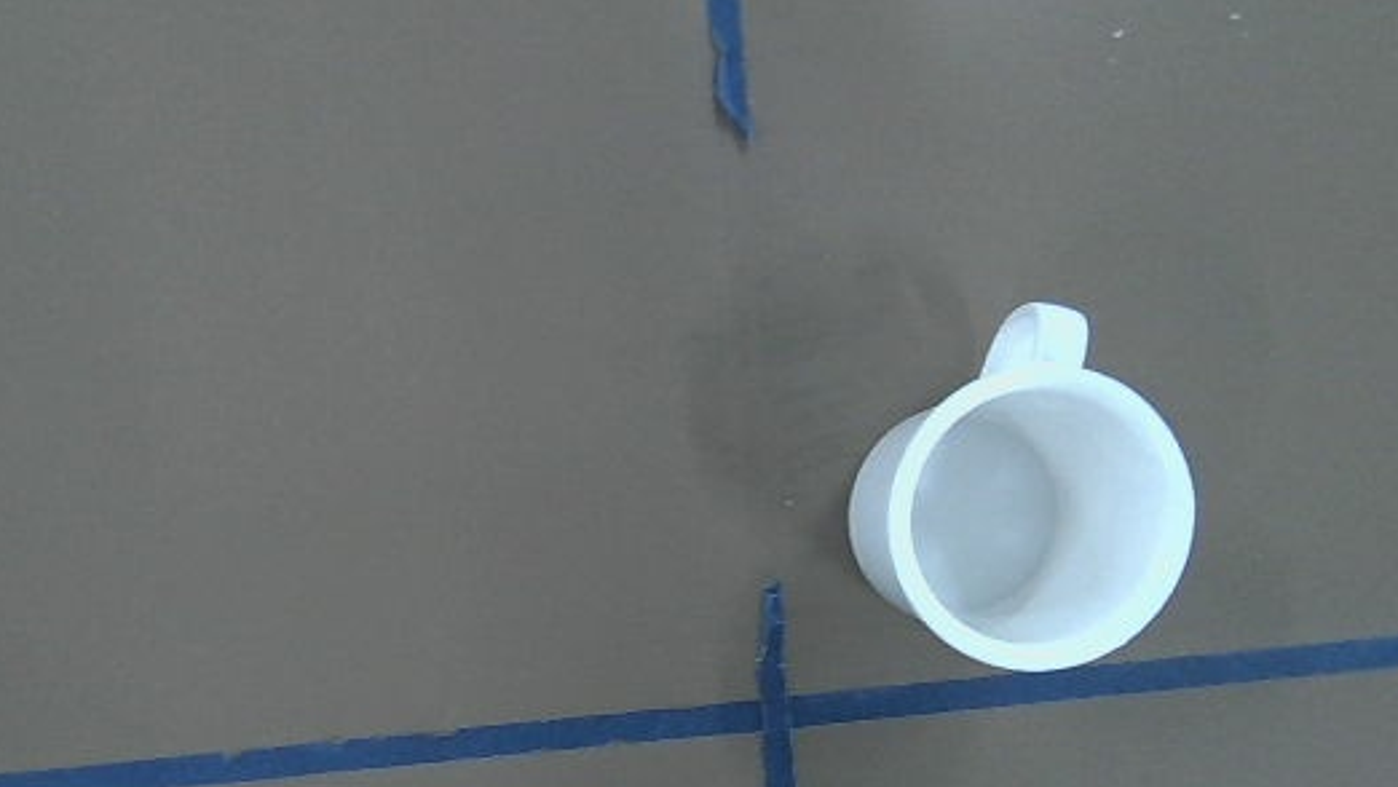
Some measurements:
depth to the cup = 375mm
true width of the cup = 77mm
